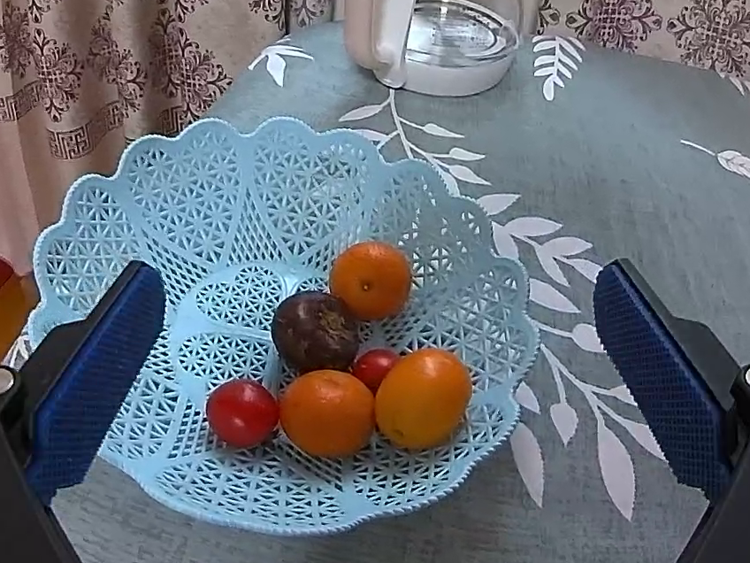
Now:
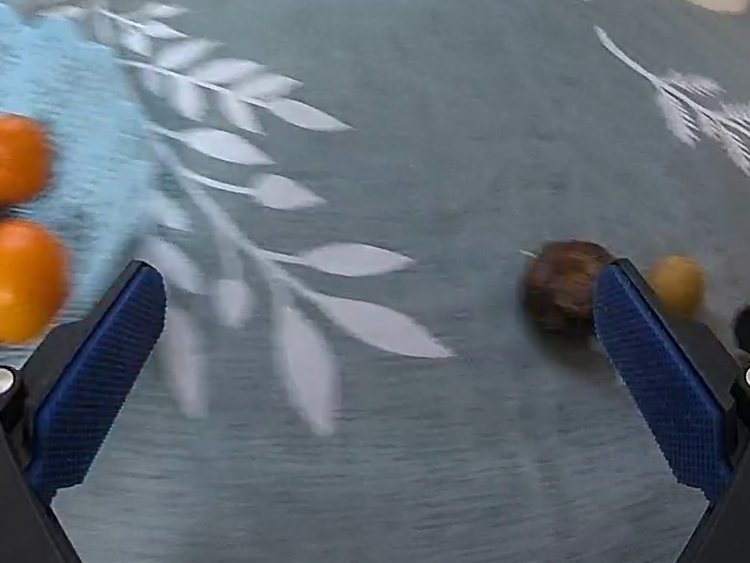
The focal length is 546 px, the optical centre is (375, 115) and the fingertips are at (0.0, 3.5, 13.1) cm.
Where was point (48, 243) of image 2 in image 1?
[461, 371]
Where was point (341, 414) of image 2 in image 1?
[637, 505]
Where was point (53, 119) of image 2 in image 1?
[403, 248]
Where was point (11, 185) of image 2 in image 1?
[381, 305]
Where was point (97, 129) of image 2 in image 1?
[455, 267]
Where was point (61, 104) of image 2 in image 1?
[409, 233]
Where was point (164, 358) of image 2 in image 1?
[516, 462]
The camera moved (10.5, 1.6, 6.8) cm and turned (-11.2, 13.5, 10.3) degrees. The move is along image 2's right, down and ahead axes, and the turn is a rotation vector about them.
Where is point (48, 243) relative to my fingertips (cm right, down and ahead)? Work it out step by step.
Same point in image 1: (461, 371)
Lens distortion: too large to triangulate
Depth by eye ≈ 15.2 cm
Right of the camera ≈ -10.7 cm
Down from the camera ≈ 4.2 cm
From the fingertips = (right, down, depth) - fingertips = (-10.7, 4.2, 15.2) - (0.0, 3.5, 13.1) = (-10.7, 0.7, 2.1) cm
Between the fingers? no
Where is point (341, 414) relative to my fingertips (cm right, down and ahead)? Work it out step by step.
Same point in image 1: (637, 505)
Lens distortion: too large to triangulate
Depth by eye ≈ 15.8 cm
Right of the camera ≈ -1.1 cm
Down from the camera ≈ 9.7 cm
From the fingertips = (right, down, depth) - fingertips = (-1.1, 9.7, 15.8) - (0.0, 3.5, 13.1) = (-1.1, 6.2, 2.7) cm
Between the fingers? no
